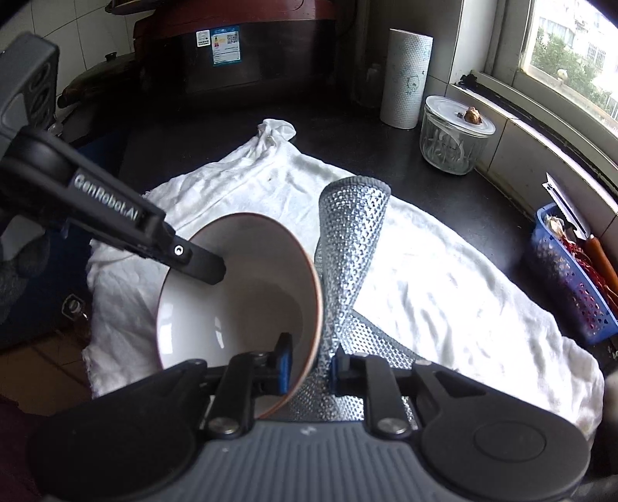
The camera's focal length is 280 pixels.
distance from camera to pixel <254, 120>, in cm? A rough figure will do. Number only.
44

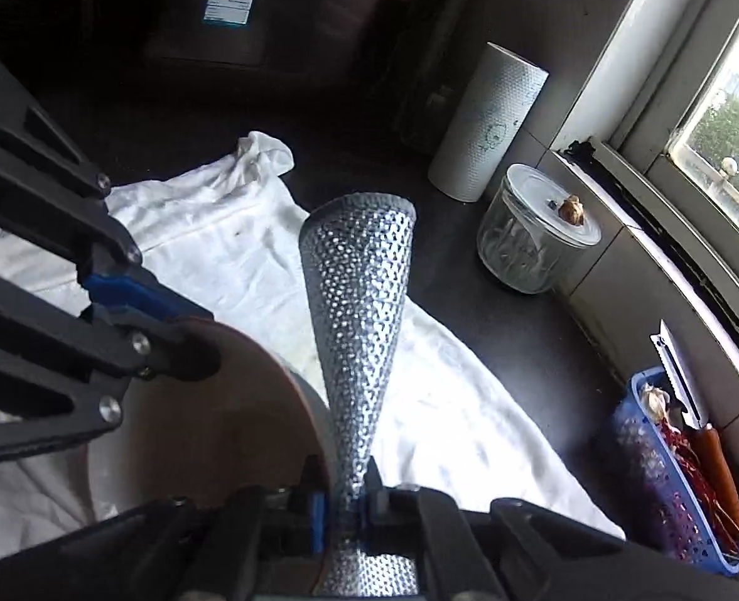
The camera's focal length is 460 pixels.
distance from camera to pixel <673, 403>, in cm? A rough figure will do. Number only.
31

